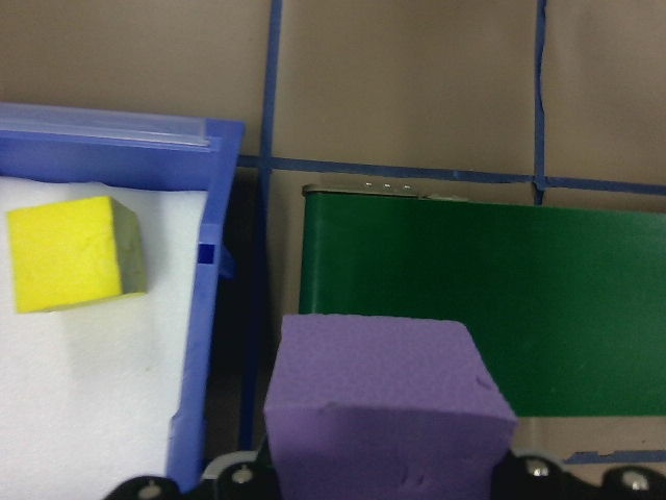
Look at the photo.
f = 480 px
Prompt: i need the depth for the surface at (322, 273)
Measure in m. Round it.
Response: 0.32 metres

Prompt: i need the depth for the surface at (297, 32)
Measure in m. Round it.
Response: 0.42 metres

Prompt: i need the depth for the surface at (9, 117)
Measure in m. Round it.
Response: 0.32 metres

